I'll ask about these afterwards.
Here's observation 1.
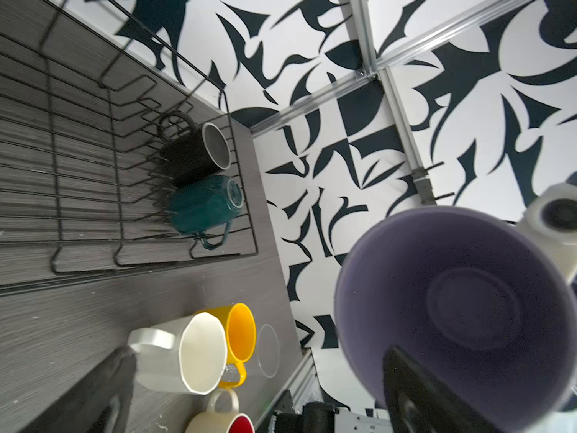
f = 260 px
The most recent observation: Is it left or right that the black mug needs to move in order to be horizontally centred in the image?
Right.
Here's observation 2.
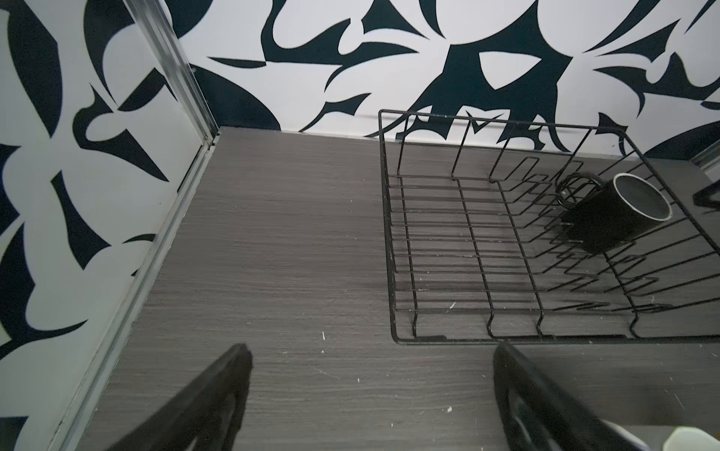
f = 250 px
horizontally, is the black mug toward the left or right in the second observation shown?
Right.
